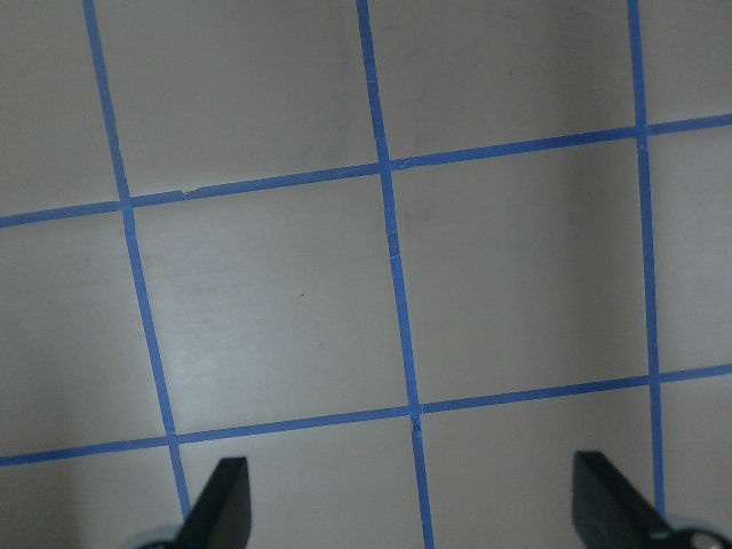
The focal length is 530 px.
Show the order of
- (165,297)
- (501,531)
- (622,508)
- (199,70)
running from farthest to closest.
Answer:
(501,531) → (165,297) → (199,70) → (622,508)

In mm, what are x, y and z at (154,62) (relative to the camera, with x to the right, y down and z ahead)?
(-193, -192, 481)

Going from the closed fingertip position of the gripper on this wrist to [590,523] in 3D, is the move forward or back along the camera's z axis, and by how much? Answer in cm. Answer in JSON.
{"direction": "back", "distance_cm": 2.7}

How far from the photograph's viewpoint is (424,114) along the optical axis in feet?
1.596

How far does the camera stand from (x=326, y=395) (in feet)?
1.731

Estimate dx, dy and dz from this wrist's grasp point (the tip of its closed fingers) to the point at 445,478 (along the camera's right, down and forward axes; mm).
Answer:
(66, 150, 380)

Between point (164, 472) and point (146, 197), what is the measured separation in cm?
27.8

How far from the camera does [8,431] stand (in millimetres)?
536

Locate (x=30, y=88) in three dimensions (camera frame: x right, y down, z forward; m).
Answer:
(-0.310, -0.171, 0.485)

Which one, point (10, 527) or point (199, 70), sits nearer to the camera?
point (199, 70)

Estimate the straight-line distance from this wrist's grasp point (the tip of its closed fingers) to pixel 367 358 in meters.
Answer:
0.363

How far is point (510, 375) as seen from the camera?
1.716ft

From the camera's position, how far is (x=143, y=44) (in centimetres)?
47.9

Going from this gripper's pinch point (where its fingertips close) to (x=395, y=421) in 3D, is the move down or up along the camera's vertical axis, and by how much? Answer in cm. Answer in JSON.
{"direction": "down", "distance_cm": 8.9}

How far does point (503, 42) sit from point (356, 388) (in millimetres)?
351

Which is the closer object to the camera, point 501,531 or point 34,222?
point 34,222

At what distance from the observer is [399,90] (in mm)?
483

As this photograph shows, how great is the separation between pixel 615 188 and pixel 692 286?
0.123 m

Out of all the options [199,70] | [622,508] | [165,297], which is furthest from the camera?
[165,297]

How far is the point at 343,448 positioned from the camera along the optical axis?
536 mm

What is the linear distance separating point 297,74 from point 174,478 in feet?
1.366

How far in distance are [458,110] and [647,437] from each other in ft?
1.225

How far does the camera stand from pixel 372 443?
0.535 m

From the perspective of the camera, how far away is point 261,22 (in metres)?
0.476

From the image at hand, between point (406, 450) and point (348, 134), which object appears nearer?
point (348, 134)

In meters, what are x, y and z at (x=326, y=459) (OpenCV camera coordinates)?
(-0.042, 0.187, 0.538)

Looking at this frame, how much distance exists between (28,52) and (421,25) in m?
0.358
